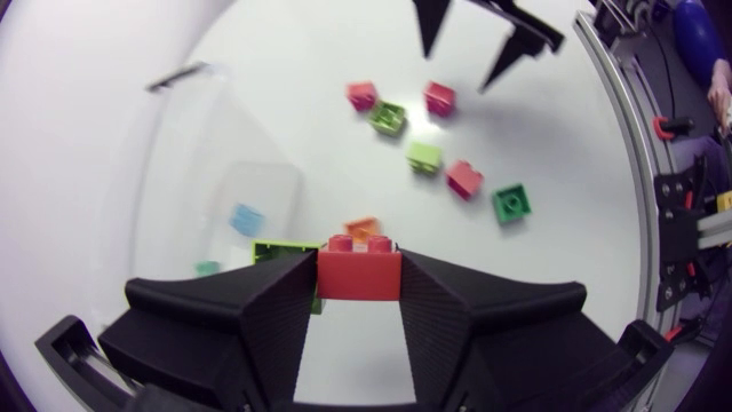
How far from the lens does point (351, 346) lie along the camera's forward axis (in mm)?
241

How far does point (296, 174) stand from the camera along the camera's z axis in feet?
0.972

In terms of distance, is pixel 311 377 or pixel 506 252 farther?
pixel 311 377

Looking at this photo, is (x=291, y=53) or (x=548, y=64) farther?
(x=291, y=53)

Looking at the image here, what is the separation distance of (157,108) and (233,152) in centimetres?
54.7

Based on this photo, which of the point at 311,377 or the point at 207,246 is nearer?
the point at 207,246

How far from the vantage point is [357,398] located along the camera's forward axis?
0.220 m

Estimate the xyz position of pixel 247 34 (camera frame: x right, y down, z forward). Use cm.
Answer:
(-23.7, -33.4, 46.6)

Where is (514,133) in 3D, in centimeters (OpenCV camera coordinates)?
(17.9, -6.0, 24.9)

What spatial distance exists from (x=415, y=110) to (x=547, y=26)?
18.2 centimetres

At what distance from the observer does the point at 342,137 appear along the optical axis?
312 mm

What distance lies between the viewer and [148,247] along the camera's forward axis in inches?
15.37

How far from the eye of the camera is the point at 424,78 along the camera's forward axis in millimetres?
302

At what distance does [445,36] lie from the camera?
31.1cm

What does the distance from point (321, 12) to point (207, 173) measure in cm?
41.8

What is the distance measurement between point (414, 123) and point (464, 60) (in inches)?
4.73

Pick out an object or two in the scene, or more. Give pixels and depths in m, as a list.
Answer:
- container (247, 172): 0.199 m
- blue brick (245, 218): 0.205 m

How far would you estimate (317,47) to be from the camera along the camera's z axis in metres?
0.377
